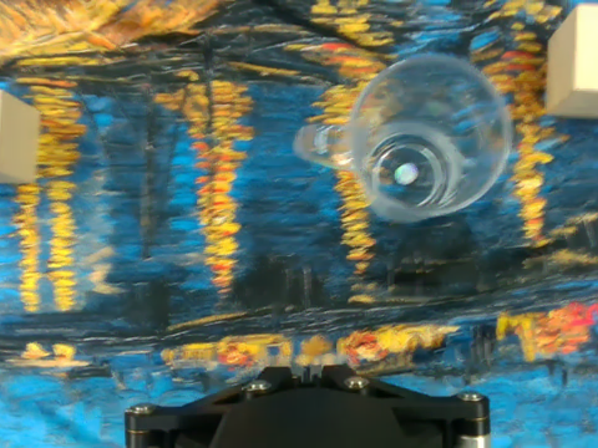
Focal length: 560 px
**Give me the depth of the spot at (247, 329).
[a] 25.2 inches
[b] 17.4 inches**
[b] 17.4 inches

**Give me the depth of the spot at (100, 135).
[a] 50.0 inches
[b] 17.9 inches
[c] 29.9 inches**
[b] 17.9 inches

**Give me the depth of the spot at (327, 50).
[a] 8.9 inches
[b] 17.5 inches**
[b] 17.5 inches

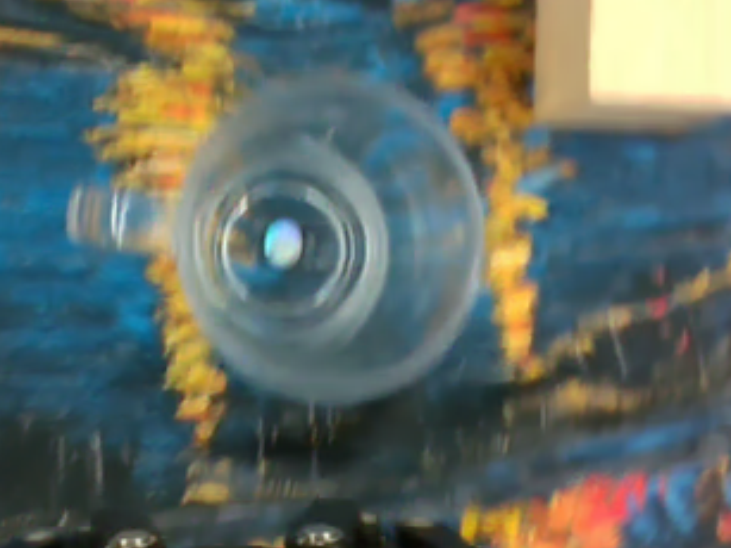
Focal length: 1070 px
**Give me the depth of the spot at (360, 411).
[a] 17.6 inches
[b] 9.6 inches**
[a] 17.6 inches

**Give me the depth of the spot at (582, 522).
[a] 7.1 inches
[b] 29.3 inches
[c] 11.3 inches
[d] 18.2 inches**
[d] 18.2 inches

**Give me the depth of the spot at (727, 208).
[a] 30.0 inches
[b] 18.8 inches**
[b] 18.8 inches

